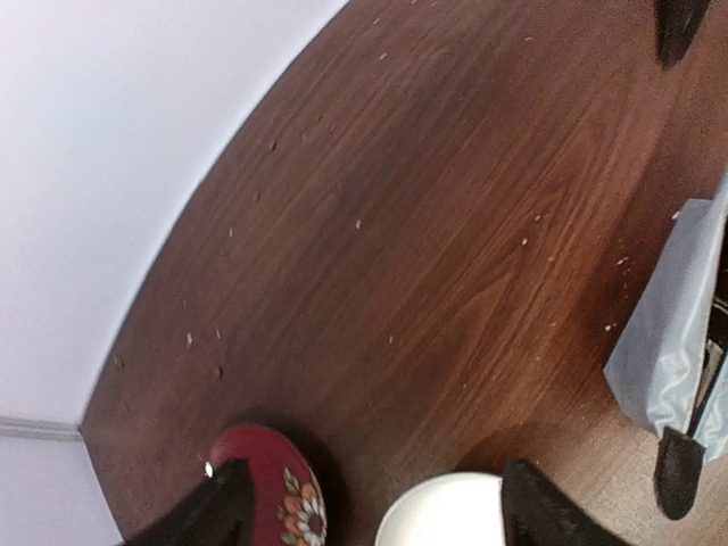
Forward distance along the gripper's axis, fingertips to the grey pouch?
0.042 m
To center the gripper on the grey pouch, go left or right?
Right
